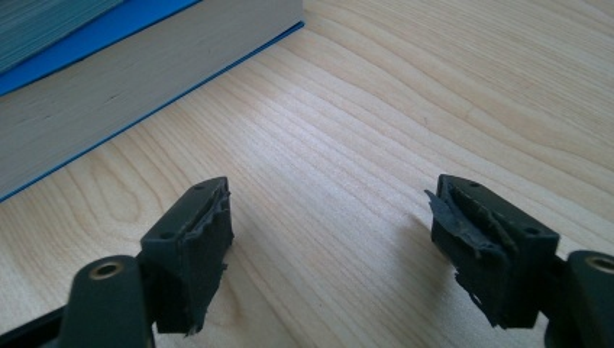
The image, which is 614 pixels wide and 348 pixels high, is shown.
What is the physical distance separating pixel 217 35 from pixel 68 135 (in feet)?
0.22

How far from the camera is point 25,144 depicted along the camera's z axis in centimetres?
10.5

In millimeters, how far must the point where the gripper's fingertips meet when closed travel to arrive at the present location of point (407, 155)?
35

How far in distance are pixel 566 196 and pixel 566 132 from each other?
3.1 centimetres

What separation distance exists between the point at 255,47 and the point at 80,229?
10.4 centimetres

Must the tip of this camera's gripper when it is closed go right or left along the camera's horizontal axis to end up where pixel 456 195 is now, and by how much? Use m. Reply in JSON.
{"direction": "right", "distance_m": 0.030}

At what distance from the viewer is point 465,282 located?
7.5 centimetres

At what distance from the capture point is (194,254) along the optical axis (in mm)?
64

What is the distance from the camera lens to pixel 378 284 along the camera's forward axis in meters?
0.10

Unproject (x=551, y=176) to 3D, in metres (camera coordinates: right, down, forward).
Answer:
(0.092, 0.001, 0.118)

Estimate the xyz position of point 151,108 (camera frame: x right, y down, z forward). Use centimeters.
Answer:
(-6.4, -2.7, 13.0)

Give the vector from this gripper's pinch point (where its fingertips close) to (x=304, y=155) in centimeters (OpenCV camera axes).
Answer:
(-0.9, -1.4, 0.9)

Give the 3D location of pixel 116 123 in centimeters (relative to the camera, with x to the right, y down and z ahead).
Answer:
(-7.5, -2.0, 12.3)

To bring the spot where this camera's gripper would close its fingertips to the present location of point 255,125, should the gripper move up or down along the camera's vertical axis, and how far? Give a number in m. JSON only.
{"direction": "up", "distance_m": 0.026}

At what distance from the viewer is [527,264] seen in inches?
2.37

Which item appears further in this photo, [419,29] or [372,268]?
[419,29]

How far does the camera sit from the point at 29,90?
95 millimetres

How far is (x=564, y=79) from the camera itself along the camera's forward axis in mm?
143

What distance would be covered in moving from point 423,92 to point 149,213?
12.1cm

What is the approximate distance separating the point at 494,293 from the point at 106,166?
0.427 ft

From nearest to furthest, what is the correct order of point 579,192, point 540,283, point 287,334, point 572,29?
point 540,283 < point 287,334 < point 579,192 < point 572,29

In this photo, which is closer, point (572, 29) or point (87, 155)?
point (87, 155)

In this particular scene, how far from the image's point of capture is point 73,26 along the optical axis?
10.5 centimetres

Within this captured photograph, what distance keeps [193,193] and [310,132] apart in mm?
61

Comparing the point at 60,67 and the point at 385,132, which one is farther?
the point at 385,132

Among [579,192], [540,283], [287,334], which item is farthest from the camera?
[579,192]

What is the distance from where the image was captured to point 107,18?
110 mm
